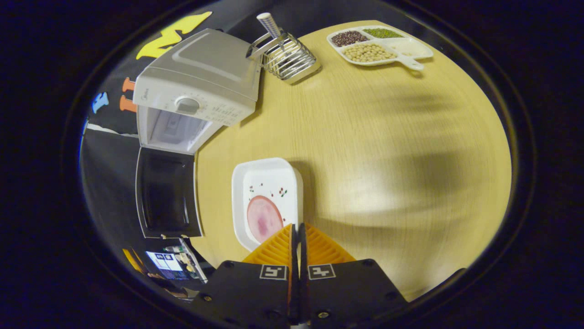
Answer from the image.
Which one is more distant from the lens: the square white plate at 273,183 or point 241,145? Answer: Point 241,145
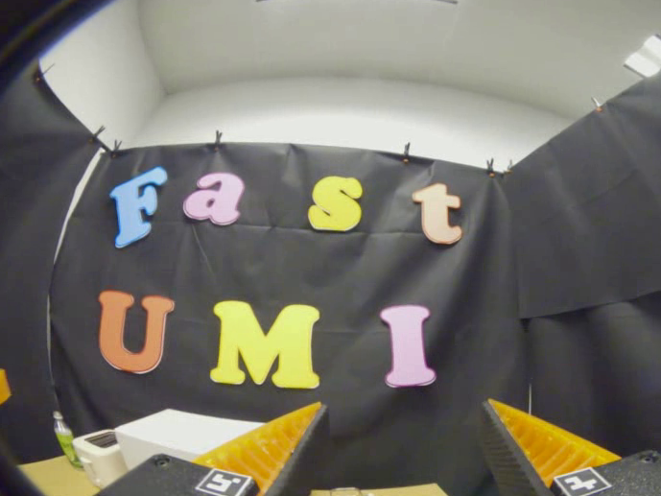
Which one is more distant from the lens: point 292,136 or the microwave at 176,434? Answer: Point 292,136
